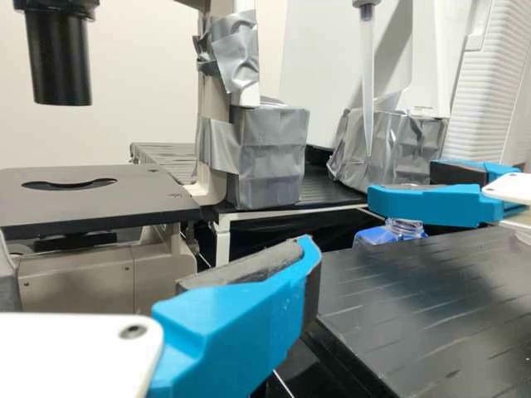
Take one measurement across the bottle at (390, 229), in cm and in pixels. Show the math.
True size ≈ 7.1 cm
Endpoints: (355, 235), (422, 225)
Size in the image = √((422 - 355)² + (235 - 225)²) = 68 px
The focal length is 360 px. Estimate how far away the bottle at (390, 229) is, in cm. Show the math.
Depth = focal length · true size / size in the image = 360 · 7.1 / 68 = 37.6 cm
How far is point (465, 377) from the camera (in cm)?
18.1
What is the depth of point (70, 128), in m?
1.024
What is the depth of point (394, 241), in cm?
34.4
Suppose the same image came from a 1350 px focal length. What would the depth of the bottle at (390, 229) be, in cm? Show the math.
Depth = focal length · true size / size in the image = 1350 · 7.1 / 68 = 141.0 cm
